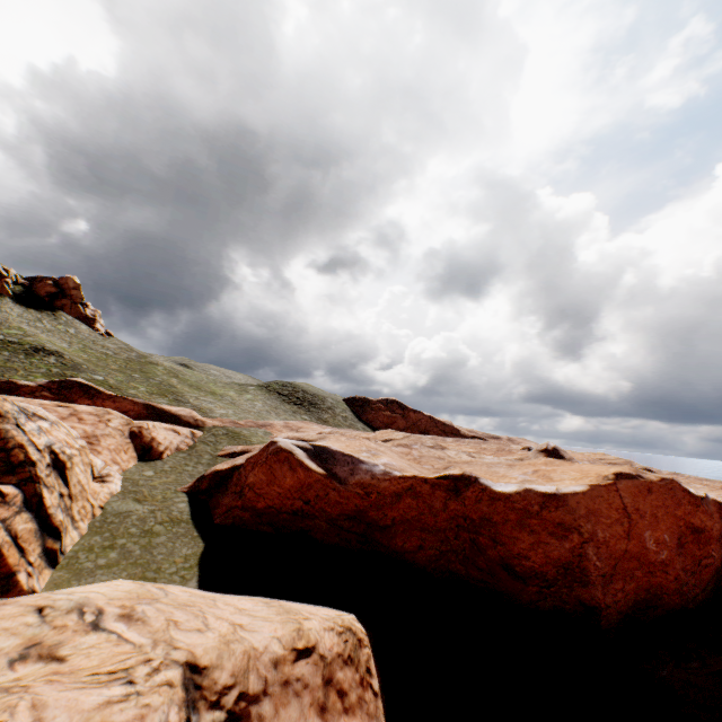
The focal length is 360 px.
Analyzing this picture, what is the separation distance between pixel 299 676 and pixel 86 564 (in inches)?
427

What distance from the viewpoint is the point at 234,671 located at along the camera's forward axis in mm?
9680

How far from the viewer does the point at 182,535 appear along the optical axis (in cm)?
1903

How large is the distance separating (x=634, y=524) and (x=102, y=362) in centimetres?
5732

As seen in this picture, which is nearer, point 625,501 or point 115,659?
point 115,659

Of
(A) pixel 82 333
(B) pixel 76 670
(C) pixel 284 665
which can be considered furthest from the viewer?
(A) pixel 82 333

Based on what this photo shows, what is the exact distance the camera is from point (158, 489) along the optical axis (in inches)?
910

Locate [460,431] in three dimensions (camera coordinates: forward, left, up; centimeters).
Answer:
(6888, -1905, -1345)

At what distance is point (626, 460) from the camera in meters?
52.5

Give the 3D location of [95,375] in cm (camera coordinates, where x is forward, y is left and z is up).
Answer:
(4128, 3038, -161)

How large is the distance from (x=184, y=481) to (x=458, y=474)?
18.6 metres

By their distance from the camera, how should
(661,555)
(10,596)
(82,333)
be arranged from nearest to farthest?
(10,596) < (661,555) < (82,333)

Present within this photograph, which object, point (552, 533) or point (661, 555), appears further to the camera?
point (661, 555)

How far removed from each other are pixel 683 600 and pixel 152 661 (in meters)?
28.4

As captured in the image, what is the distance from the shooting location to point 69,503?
16969 mm

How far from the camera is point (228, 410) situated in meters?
44.8

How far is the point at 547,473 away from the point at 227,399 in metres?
42.1

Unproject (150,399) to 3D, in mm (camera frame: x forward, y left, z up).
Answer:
(39812, 23203, -4292)

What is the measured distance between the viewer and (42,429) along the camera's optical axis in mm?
17000

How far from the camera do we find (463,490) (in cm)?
1967

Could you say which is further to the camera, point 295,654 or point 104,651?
point 295,654

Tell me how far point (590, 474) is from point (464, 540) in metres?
8.32

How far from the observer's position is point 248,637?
10.7 m
